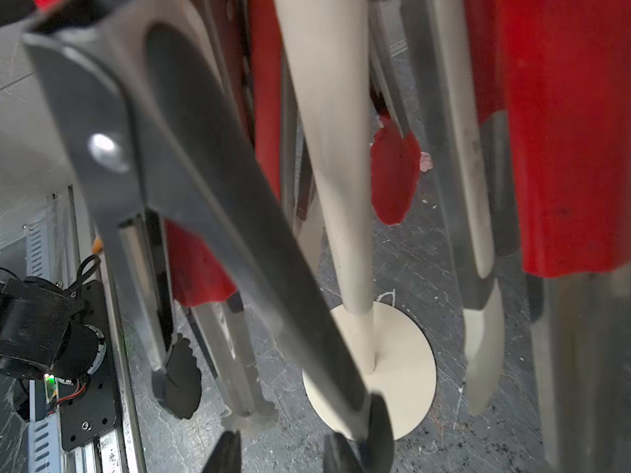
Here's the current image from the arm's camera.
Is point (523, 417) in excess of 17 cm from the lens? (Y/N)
Y
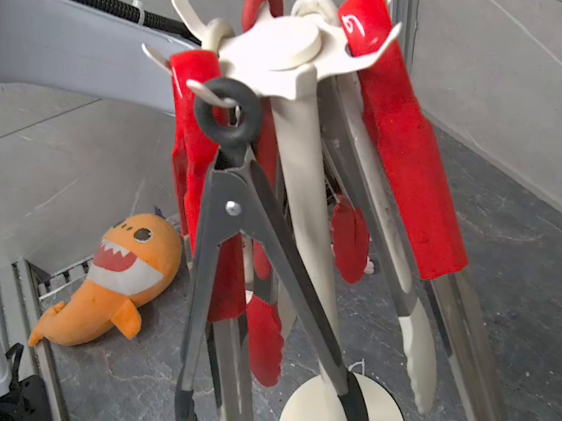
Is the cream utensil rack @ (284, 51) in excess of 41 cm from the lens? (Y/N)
N
